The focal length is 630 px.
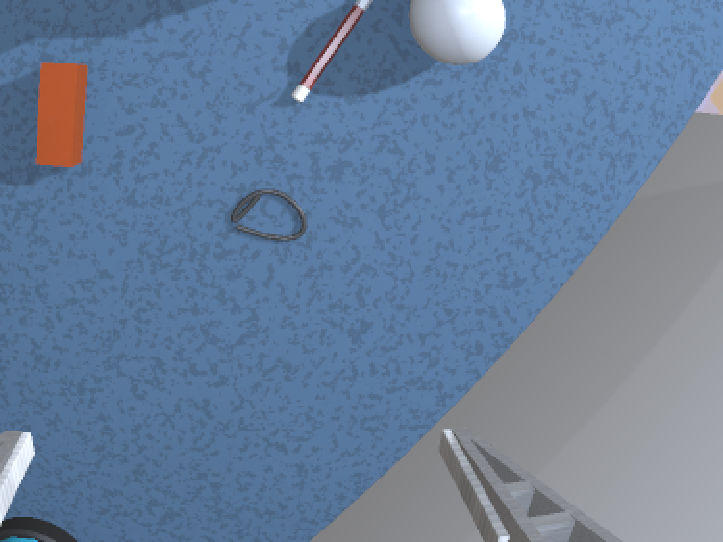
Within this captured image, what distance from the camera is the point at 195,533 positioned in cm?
44.8

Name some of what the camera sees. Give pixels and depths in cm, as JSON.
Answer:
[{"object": "pencil", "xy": [337, 39], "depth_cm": 35.7}, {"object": "block", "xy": [60, 114], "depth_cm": 32.7}, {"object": "ball", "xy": [456, 16], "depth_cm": 31.8}]

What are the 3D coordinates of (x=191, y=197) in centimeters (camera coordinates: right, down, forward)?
(-10.5, -4.6, 37.6)

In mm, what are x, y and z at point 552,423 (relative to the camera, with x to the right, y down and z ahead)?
(226, 177, 701)

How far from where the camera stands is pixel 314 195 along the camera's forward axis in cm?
38.8

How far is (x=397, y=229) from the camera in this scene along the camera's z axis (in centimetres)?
40.3

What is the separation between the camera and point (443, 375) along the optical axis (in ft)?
1.442

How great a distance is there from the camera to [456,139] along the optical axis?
15.48 inches

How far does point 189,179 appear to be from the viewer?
1.222 feet

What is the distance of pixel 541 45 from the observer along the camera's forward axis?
1.264ft

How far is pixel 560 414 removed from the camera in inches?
27.61
